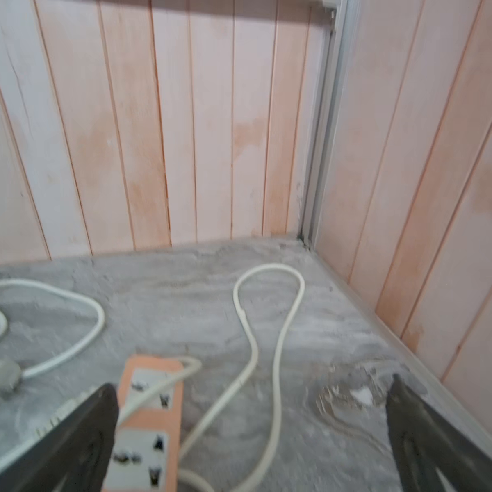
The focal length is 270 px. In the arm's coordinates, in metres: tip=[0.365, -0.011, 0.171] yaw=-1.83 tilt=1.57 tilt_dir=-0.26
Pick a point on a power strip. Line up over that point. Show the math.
Power strip: pixel (149, 408)
Where the gripper would land: below the image
Gap right in the image ≈ -0.074 m
Gap up in the image ≈ 0.065 m
Image right, in the arm's axes = (cos(yaw), sin(yaw)) = (cos(-1.83), sin(-1.83)) = (-0.256, -0.967)
Image up, in the arm's axes = (-sin(yaw), cos(yaw)) = (0.967, -0.256)
Move = gap right × image right + gap up × image up = -0.074 × (-0.256, -0.967) + 0.065 × (0.967, -0.256) = (0.082, 0.055) m
Goal = tip + move = (0.365, -0.011) + (0.082, 0.055) = (0.447, 0.044) m
Length of the move = √(0.082² + 0.055²) = 0.099 m
Lined up to begin with (within 0.02 m)? 0.099 ≥ 0.02, so no
